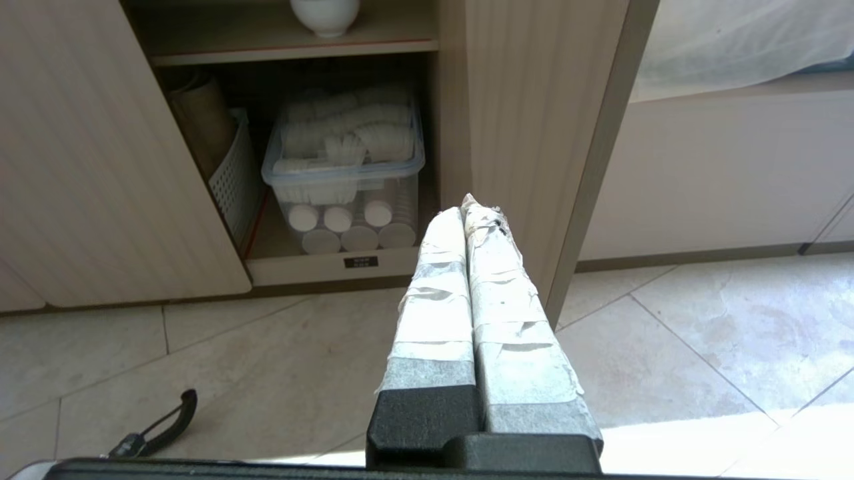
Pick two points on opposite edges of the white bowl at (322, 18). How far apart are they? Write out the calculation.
Actual size ≈ 8.9 cm
Endpoints: (298, 18), (354, 18)
Apparent size = 354 - 298 = 56 px
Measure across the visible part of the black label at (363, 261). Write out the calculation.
Actual size ≈ 6.9 cm
Endpoints: (344, 263), (377, 261)
Apparent size = √((377 - 344)² + (263 - 261)²) = 33 px
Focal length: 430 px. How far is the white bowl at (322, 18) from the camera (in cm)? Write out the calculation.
Depth = focal length · actual size / apparent size = 430 · 8.9 / 56 = 68.3 cm
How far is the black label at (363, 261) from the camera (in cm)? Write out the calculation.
Depth = focal length · actual size / apparent size = 430 · 6.9 / 33 = 89.9 cm
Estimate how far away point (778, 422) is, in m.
0.746
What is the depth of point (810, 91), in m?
0.693
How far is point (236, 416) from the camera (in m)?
0.764
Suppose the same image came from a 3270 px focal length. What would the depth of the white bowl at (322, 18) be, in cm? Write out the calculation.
Depth = focal length · actual size / apparent size = 3270 · 8.9 / 56 = 519.7 cm
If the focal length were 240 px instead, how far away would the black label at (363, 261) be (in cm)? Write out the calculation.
Depth = focal length · actual size / apparent size = 240 · 6.9 / 33 = 50.2 cm
